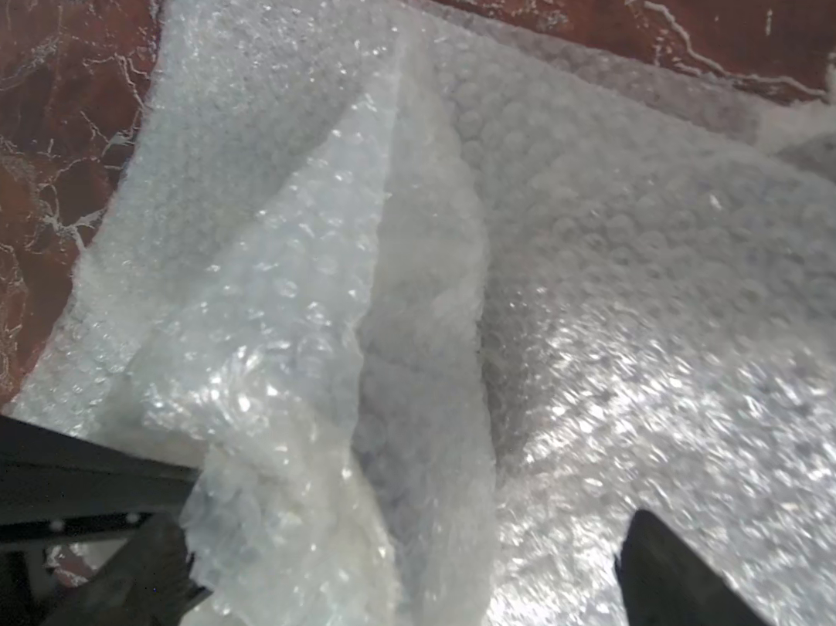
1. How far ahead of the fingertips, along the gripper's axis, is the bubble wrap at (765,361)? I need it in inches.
2.8
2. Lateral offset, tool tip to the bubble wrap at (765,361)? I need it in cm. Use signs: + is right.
11.6
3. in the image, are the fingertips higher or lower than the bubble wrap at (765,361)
lower
